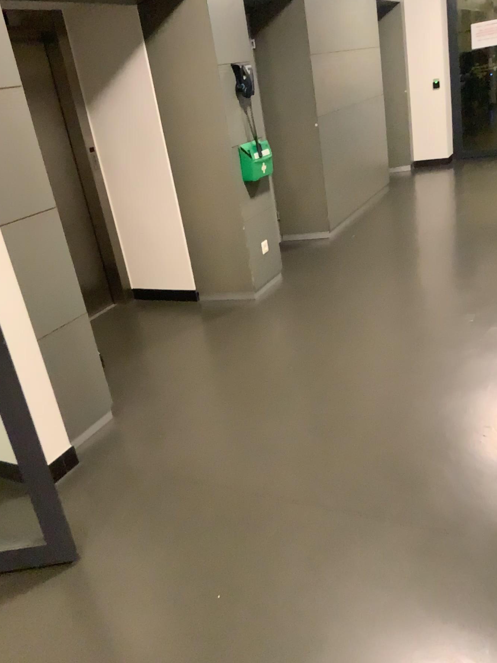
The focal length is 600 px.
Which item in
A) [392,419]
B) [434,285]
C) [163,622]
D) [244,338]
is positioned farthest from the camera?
[434,285]

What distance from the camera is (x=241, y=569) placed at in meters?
1.95

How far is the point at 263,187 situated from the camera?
14.5 ft

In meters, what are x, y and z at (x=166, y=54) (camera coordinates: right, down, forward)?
(-0.54, -1.83, 3.89)

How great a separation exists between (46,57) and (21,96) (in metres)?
2.03

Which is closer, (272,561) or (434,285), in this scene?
(272,561)

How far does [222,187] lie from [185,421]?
6.19ft

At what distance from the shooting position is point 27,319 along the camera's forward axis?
253cm

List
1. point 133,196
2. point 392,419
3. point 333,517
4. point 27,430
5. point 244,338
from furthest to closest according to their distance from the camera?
point 133,196 → point 244,338 → point 392,419 → point 333,517 → point 27,430

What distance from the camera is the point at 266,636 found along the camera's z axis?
5.60 feet

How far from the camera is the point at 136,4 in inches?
146

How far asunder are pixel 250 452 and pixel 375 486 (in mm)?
576

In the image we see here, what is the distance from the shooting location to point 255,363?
11.1 feet

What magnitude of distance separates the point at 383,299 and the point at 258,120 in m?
1.60

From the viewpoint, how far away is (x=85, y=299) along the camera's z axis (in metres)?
4.63

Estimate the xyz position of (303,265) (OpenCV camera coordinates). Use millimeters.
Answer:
(454, -544, 4941)

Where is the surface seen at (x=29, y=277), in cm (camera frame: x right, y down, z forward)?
(-94, -23, 255)

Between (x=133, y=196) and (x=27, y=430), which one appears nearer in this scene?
(x=27, y=430)

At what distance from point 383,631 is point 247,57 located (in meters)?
3.69

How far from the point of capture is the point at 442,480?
7.18 ft

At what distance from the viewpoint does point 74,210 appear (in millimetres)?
4487

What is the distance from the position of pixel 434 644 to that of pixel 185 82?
11.4 ft

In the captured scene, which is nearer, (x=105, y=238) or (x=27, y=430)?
(x=27, y=430)
